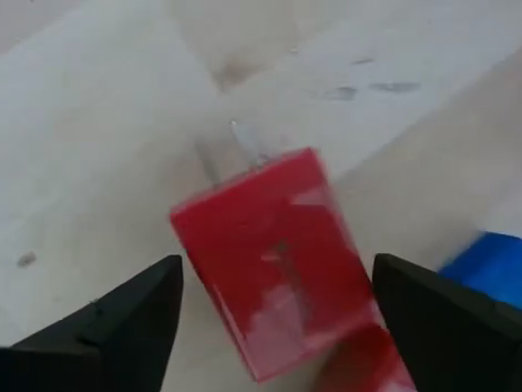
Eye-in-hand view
<question>Say the depth of the red block @ (259,228). [mm] A rough figure will do. Just the number.</question>
<answer>100</answer>
<question>What planar move lines the claw up with the red block @ (259,228), no forward motion? [mm] A rough figure will do. Just the number. Count right and down as positive.</question>
<answer>(-5, -15)</answer>
